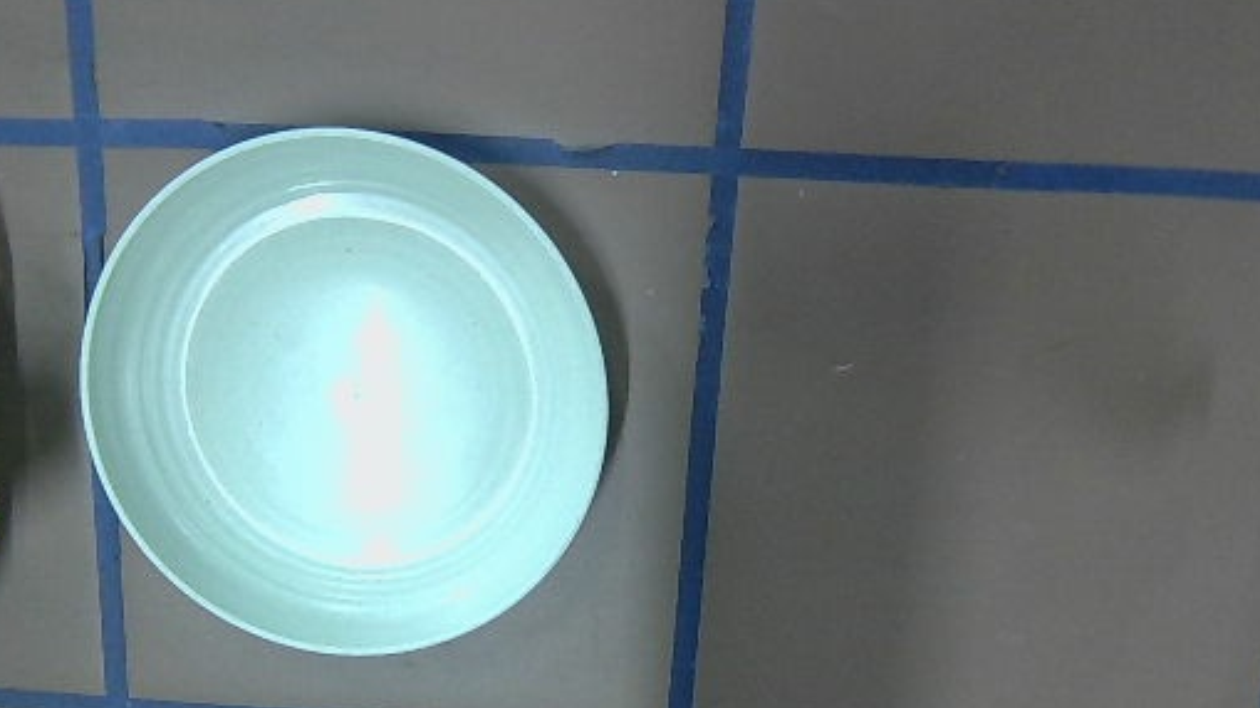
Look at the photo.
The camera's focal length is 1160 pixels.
**Ignore everything else; how wide is the plate seen at x=347, y=394 (inches)? Return JSON.**
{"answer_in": 7.7}

**Checking: how far is the plate seen at x=347, y=394 from my camera right now (inches)? Return JSON.**
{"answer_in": 17.5}

